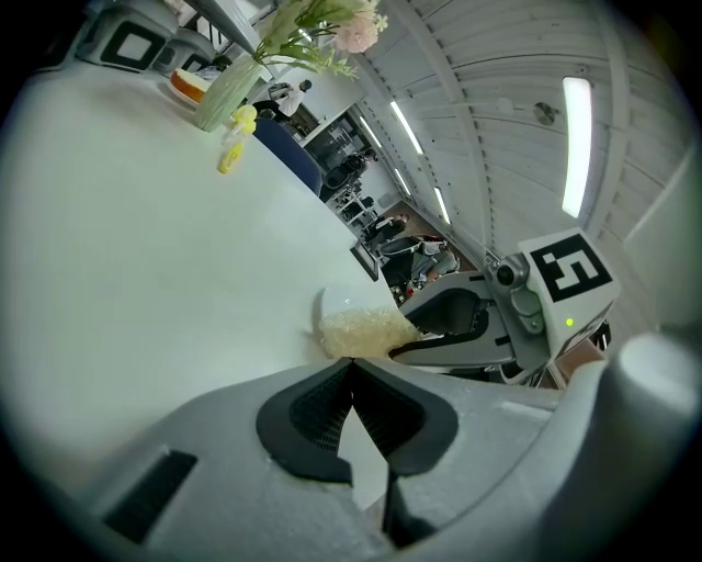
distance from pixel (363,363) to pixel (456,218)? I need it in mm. about 5263 millimeters
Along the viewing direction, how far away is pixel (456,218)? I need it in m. about 4.088 meters
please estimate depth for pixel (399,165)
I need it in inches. about 166.4 inches
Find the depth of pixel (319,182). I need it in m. about 0.495 meters
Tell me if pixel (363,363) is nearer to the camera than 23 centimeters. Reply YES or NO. YES
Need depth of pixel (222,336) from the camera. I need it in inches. about 3.1 inches
